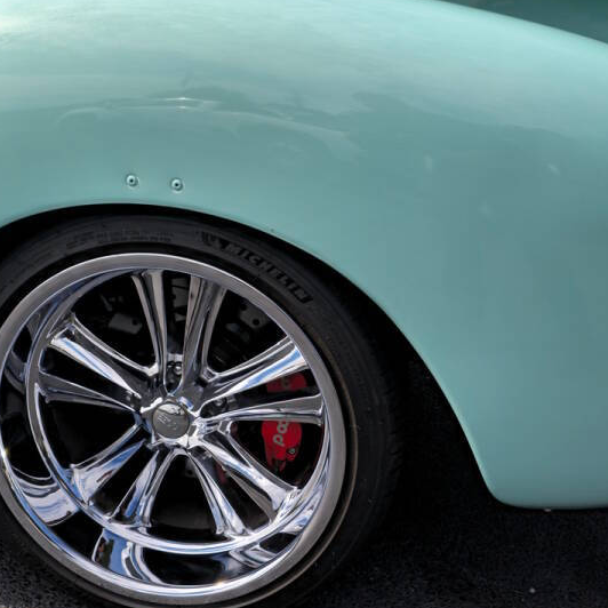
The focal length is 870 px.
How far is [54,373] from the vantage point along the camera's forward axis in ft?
5.41

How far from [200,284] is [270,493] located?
16.4 inches

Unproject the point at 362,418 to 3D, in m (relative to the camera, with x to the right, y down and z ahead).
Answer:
(0.10, 0.19, 1.42)

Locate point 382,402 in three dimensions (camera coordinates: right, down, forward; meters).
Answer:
(0.13, 0.16, 1.41)

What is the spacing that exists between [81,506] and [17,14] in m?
0.91

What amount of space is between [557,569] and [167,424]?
0.91 metres

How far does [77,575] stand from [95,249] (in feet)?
2.18

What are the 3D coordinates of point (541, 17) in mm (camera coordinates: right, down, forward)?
(382, -462, 1403)

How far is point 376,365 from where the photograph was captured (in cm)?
139

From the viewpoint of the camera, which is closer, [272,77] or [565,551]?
[272,77]

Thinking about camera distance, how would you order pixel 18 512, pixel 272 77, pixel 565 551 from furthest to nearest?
pixel 565 551 > pixel 18 512 > pixel 272 77

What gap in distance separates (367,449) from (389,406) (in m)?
0.08

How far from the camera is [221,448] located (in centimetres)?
164

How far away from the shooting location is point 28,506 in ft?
5.35

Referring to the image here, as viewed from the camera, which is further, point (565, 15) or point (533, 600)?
point (533, 600)

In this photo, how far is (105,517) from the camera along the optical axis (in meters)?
1.68

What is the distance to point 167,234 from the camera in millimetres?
1378

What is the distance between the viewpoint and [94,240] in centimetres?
140

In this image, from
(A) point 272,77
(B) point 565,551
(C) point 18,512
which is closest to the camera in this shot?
(A) point 272,77

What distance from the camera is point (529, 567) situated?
6.17 ft

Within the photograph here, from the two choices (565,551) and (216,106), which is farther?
(565,551)

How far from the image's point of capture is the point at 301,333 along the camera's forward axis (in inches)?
55.4

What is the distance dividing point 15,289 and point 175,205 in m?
0.33
